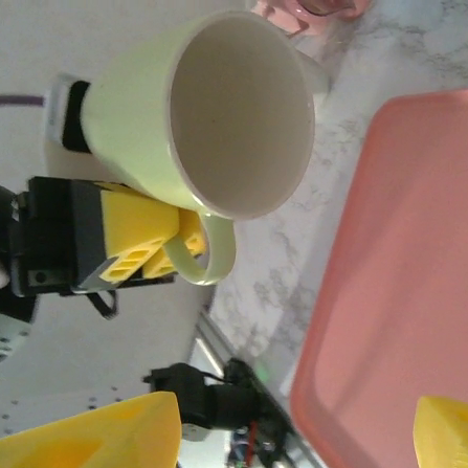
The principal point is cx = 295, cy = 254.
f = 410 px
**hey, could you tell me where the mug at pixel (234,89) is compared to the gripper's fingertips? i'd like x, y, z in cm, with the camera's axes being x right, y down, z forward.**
-2.8, -10.9, 8.9

